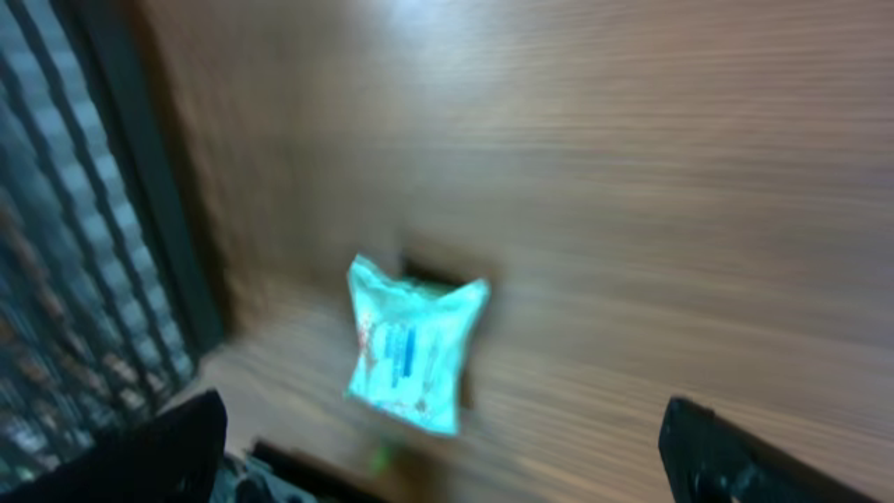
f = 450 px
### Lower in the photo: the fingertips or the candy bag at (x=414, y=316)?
the fingertips

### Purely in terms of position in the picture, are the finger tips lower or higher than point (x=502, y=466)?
higher

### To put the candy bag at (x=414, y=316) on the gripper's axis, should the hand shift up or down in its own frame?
down

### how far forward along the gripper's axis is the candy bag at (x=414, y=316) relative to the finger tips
about 0.14 m

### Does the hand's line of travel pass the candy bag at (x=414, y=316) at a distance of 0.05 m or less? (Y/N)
N

